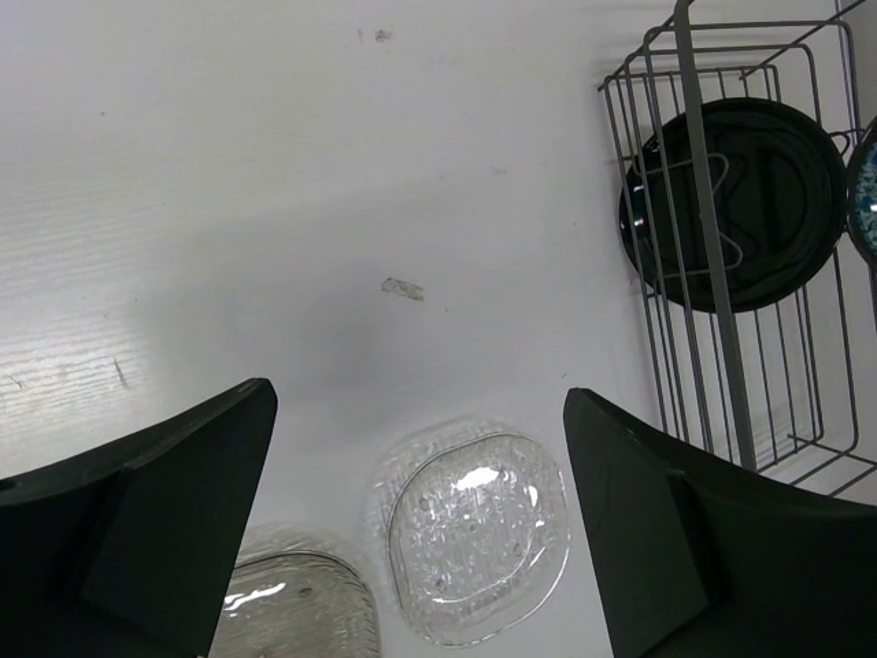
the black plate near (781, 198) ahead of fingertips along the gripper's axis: 21.8 centimetres
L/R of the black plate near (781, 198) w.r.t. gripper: right
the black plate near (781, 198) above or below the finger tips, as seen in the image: above
